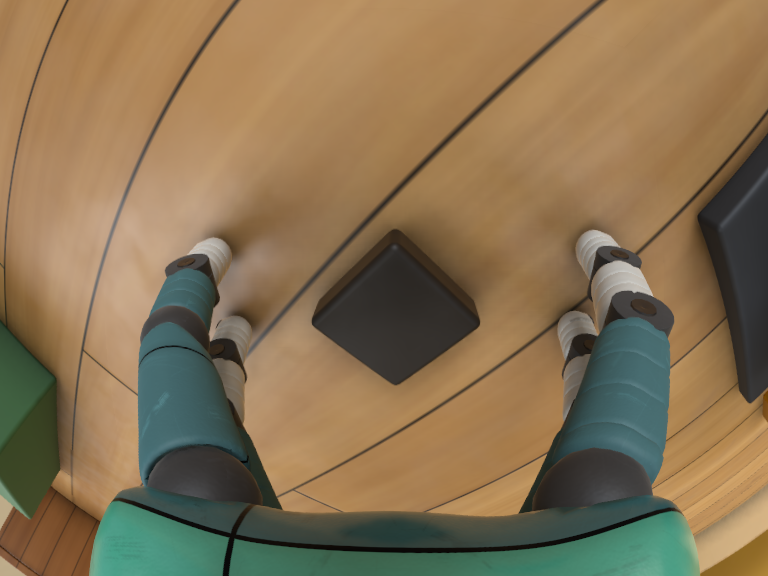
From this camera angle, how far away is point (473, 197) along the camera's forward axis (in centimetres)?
12.0

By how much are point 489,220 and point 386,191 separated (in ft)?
0.127

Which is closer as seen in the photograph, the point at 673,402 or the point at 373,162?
the point at 373,162

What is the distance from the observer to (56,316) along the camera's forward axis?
0.163m

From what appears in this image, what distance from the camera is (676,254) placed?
0.124 meters

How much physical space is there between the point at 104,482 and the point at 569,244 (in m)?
0.516

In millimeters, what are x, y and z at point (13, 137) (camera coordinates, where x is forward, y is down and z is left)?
(105, -82, 202)

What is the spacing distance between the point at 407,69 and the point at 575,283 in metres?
0.106

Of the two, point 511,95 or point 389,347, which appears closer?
point 511,95

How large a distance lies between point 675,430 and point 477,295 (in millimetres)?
214

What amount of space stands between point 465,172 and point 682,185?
98 millimetres

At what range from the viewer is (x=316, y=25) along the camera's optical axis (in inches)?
3.65

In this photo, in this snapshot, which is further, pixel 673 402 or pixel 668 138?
pixel 673 402

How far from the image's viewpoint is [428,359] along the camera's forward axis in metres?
0.134

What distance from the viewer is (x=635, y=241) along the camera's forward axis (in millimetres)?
123

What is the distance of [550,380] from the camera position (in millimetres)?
162

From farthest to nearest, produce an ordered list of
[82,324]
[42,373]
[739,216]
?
[42,373]
[82,324]
[739,216]

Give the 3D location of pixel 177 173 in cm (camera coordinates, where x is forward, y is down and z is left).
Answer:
(11.9, -4.5, 8.1)

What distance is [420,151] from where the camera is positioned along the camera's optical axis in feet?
0.372

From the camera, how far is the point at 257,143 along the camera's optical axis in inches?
4.47

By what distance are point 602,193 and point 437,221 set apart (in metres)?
0.066

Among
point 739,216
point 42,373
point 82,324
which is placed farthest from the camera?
point 42,373

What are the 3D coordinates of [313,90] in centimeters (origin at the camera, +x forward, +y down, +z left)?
(10.4, -6.5, 2.3)
